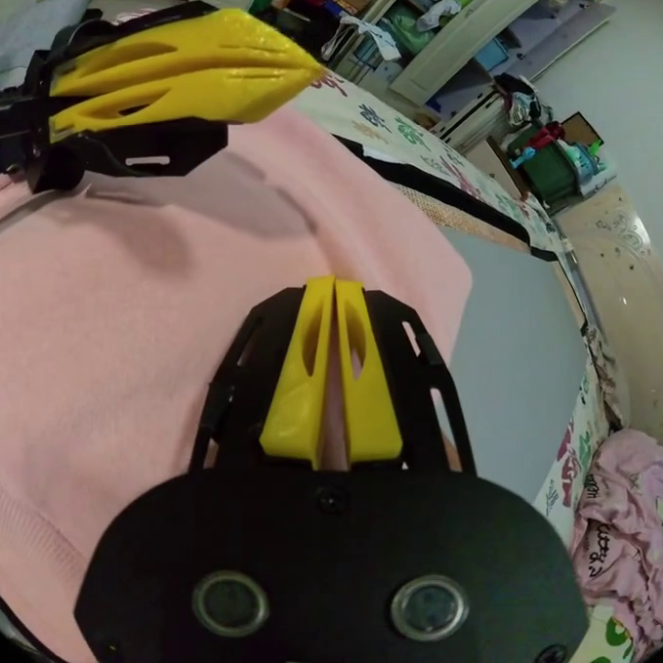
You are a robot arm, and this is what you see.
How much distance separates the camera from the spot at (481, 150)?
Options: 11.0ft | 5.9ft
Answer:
5.9ft
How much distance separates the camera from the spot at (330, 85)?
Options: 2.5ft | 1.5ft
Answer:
1.5ft
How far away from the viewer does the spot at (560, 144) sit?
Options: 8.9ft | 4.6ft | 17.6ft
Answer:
4.6ft
